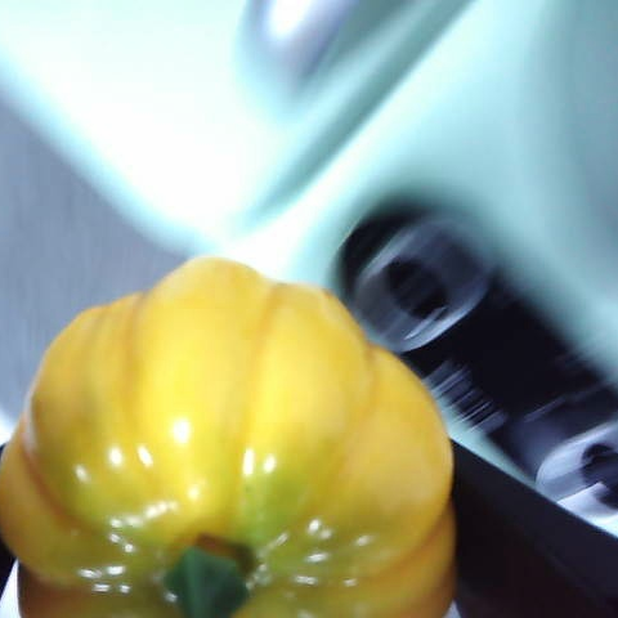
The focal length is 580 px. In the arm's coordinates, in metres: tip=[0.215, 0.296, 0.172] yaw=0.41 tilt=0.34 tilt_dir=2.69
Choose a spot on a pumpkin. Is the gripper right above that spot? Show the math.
Pumpkin: at (228, 452)
Going straight down, the gripper lands at: (229, 446)
Error right in the image ≈ 0.009 m
Error up in the image ≈ 0.016 m
Image right, in the arm's axes = (cos(yaw), sin(yaw)) = (cos(0.41), sin(0.41)) = (0.917, 0.399)
Image up, in the arm's axes = (-sin(yaw), cos(yaw)) = (-0.399, 0.917)
Move = error right × image right + error up × image up = 0.009 × (0.917, 0.399) + 0.016 × (-0.399, 0.917) = (0.002, 0.018) m
Target = tip + move = (0.215, 0.296) + (0.002, 0.018) = (0.217, 0.314) m
Distance to move = √(0.002² + 0.018²) = 0.018 m
Lined up (within 0.02 m)? 0.018 < 0.02, so yes
